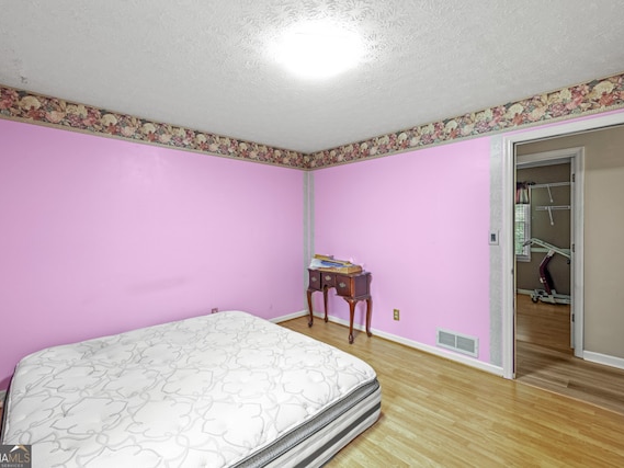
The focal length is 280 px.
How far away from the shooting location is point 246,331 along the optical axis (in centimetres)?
244

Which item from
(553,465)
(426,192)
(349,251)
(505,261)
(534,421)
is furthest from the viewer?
(349,251)

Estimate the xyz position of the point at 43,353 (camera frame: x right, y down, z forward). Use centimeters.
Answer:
(-187, 83, 198)

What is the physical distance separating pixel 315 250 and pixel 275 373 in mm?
2574

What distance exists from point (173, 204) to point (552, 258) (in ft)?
19.7

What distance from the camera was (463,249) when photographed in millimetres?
2729

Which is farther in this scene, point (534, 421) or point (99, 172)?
point (99, 172)

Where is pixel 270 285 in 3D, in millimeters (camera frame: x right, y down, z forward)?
(-556, 692, 3806)

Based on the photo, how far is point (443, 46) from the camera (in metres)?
1.60

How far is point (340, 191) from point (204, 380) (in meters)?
2.78

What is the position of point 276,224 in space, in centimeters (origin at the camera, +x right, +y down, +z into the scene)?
(-47, -13, 385)

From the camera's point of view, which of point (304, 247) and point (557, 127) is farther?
point (304, 247)

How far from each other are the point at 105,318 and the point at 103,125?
5.64ft

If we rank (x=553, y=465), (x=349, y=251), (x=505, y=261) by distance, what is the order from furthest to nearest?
(x=349, y=251) > (x=505, y=261) > (x=553, y=465)

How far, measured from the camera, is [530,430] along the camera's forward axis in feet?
5.94

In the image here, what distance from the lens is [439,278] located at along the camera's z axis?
2.90m

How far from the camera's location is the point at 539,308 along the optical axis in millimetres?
4475

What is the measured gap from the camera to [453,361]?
9.11 feet

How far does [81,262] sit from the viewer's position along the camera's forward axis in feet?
7.95

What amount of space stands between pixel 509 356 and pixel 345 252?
2.00m

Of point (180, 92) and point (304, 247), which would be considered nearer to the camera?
point (180, 92)

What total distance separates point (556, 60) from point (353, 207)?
7.41ft

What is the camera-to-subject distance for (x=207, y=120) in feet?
9.13
